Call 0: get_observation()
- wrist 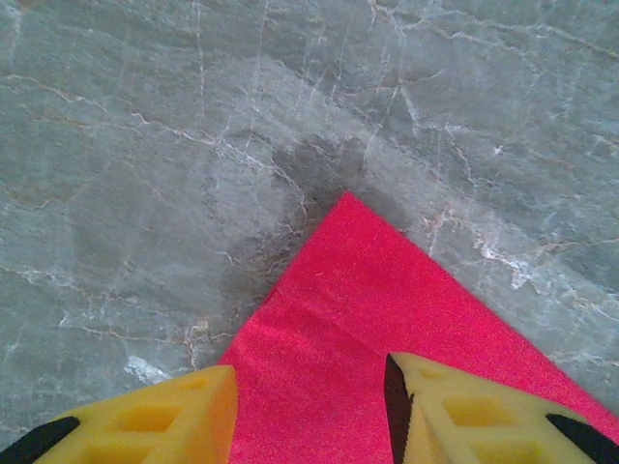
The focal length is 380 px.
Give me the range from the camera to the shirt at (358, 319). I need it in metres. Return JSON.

{"answer_m": 0.123}

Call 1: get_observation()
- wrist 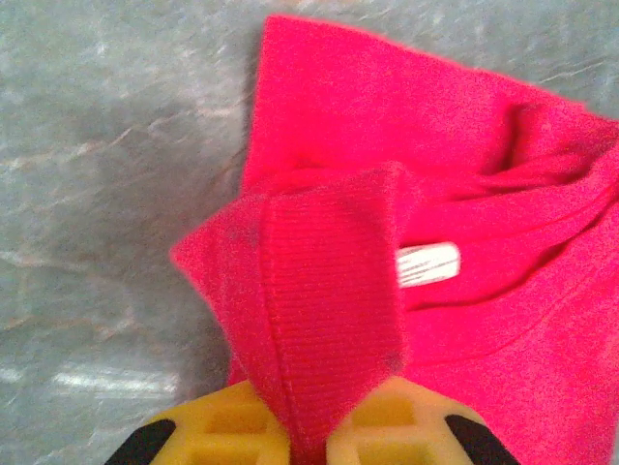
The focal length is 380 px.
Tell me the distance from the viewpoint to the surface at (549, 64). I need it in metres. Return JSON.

{"answer_m": 0.157}

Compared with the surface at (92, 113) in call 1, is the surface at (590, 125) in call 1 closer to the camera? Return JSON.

{"answer": false}

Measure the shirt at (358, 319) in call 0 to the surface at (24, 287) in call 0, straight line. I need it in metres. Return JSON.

{"answer_m": 0.112}

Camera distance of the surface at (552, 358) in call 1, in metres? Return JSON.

{"answer_m": 0.152}

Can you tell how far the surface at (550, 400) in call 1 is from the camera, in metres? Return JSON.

{"answer_m": 0.154}

